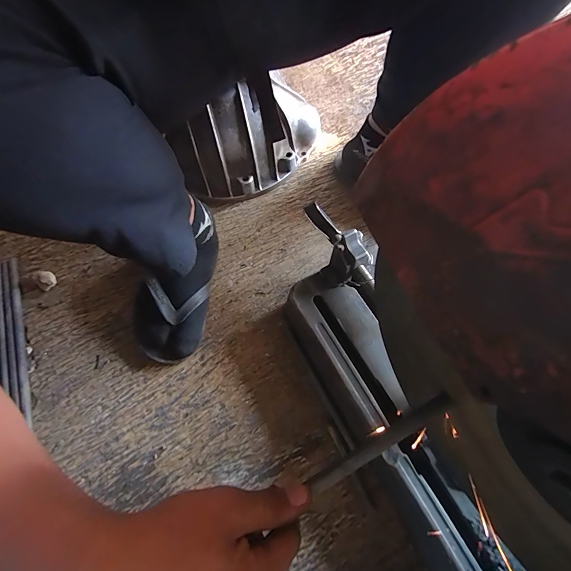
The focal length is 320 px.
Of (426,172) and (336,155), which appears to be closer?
(426,172)

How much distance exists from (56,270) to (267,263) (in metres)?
0.36

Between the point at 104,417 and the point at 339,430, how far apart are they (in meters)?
0.32

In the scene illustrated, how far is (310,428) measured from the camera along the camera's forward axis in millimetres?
428

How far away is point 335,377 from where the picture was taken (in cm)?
44.6

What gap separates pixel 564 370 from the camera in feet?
0.37

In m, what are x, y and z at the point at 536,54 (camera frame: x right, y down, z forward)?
(0.069, -0.063, 0.088)

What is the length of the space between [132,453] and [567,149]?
50.5 centimetres

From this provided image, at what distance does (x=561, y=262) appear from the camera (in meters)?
0.10

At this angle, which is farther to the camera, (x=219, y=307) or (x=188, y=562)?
(x=219, y=307)

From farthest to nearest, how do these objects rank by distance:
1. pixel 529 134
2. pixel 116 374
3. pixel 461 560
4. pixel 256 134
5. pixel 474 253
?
pixel 256 134 → pixel 116 374 → pixel 461 560 → pixel 474 253 → pixel 529 134

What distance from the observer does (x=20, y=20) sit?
16.0 cm

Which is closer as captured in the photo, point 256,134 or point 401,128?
point 401,128

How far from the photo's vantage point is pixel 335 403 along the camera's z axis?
1.422 feet

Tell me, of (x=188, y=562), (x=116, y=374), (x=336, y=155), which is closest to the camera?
(x=188, y=562)

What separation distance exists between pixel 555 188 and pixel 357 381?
33.1 cm

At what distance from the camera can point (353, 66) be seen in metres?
0.78

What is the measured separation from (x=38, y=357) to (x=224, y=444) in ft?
1.02

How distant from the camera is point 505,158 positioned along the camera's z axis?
10.3 cm

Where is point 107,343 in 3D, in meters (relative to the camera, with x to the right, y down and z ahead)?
(-0.268, 0.087, 0.486)

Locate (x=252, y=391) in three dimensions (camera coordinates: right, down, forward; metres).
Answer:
(-0.046, 0.148, 0.452)

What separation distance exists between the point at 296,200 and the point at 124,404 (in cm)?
43.5

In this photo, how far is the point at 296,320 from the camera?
47.9 cm
